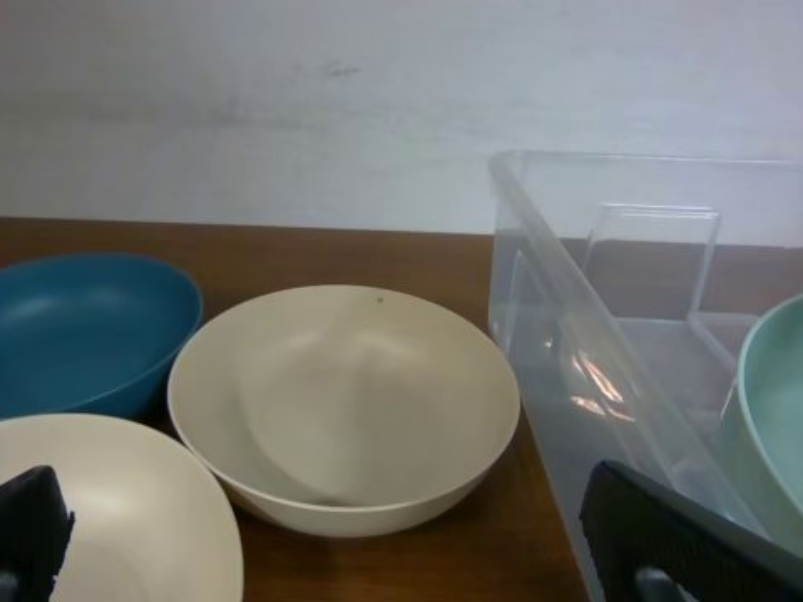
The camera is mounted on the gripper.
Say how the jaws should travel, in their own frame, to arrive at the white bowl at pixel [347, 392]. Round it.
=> Right 1 cm, down 15 cm, forward 24 cm
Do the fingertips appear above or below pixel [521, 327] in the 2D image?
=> Below
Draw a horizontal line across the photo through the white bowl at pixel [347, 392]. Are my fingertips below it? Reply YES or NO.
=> YES
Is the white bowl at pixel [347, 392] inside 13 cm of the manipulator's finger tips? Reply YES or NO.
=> NO
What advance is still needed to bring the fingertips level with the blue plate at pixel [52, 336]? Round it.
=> Approx. 30 cm
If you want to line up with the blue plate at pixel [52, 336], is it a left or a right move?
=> Left
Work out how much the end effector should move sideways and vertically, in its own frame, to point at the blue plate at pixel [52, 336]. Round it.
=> Left 22 cm, down 14 cm
